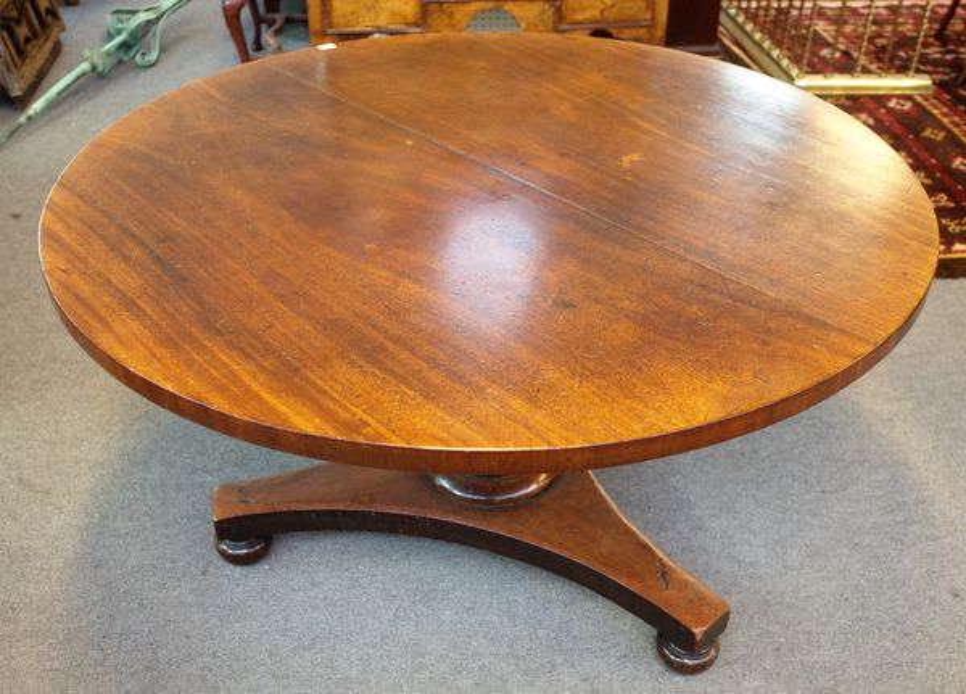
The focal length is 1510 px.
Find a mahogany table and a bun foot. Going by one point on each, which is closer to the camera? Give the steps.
Mahogany table: at (485, 287), depth: about 199.1 cm
Bun foot: at (686, 656), depth: about 225.7 cm
Comparison: 199.1 < 225.7
Answer: mahogany table
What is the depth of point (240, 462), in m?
2.673
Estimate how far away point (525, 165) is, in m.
2.289
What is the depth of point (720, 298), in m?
1.957
